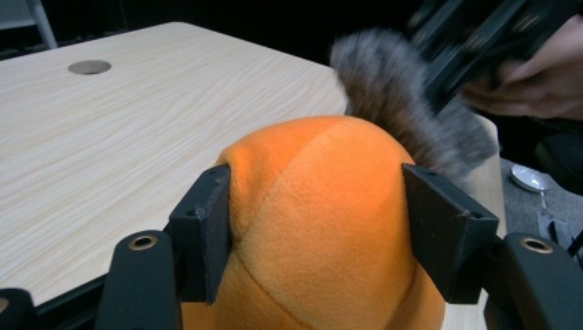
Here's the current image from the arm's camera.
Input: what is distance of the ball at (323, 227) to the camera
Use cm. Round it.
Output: Approx. 8 centimetres
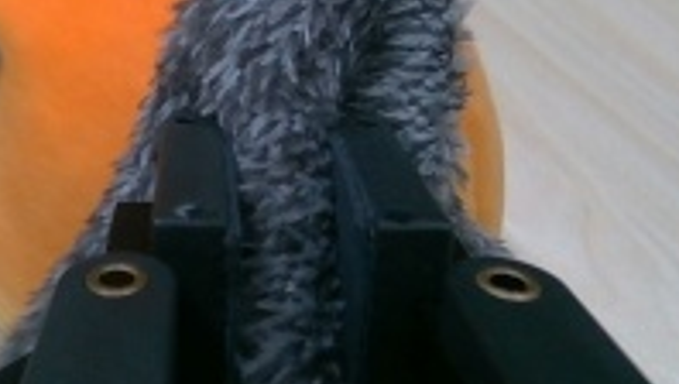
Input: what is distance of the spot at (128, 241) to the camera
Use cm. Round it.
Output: Approx. 8 centimetres
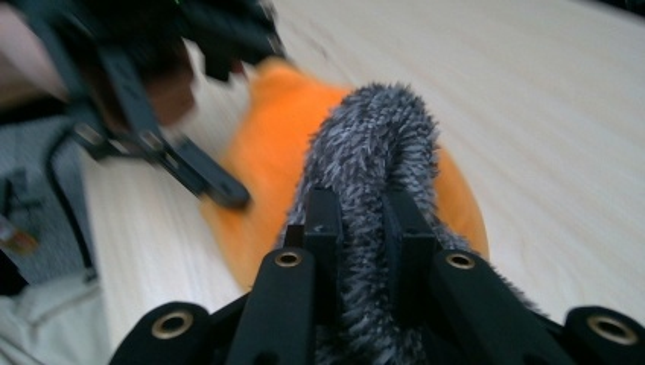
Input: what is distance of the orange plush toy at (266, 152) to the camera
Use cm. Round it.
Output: Approx. 14 centimetres
